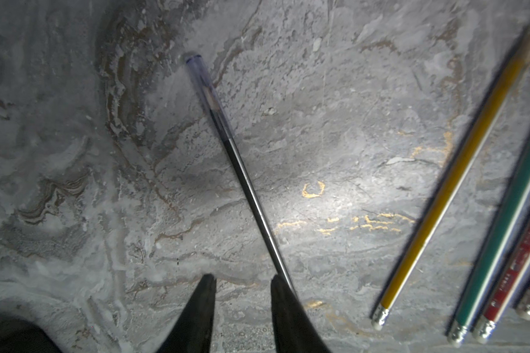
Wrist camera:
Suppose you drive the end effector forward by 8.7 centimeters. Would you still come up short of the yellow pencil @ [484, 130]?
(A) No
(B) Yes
A
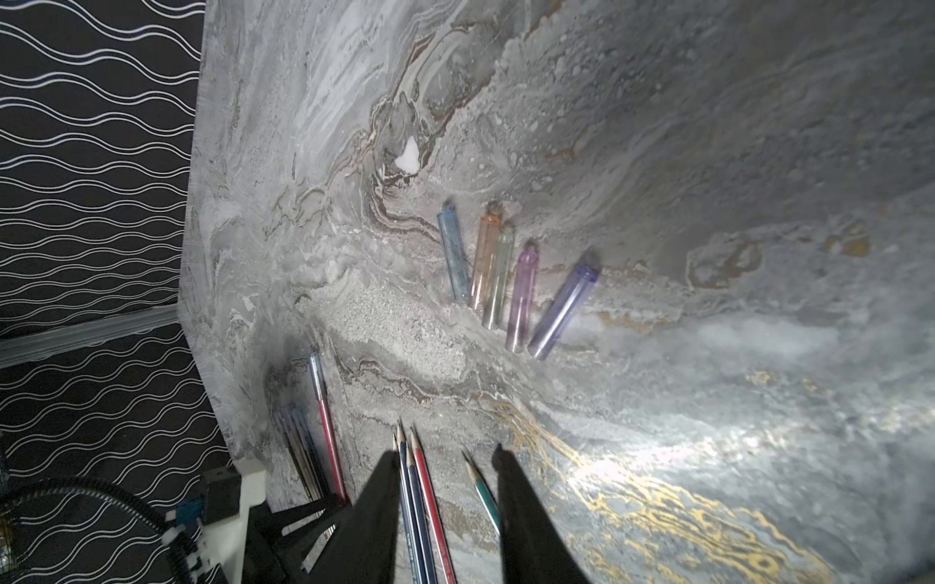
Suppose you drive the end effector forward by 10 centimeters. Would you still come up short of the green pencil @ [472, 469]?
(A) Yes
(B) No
B
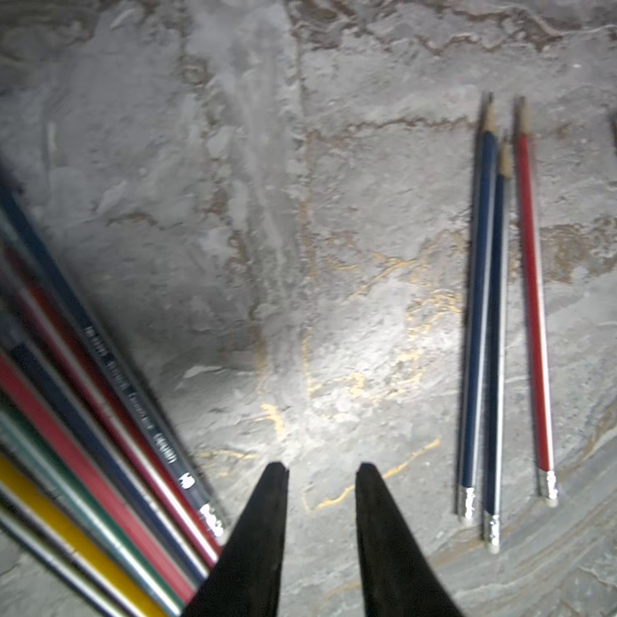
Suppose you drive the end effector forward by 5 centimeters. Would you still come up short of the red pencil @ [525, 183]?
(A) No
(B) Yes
B
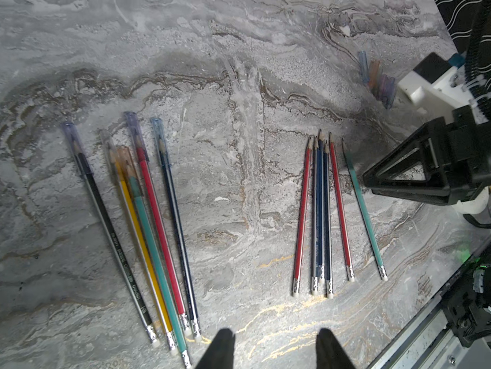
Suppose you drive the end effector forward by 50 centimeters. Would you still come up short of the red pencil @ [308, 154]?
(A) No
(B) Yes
A
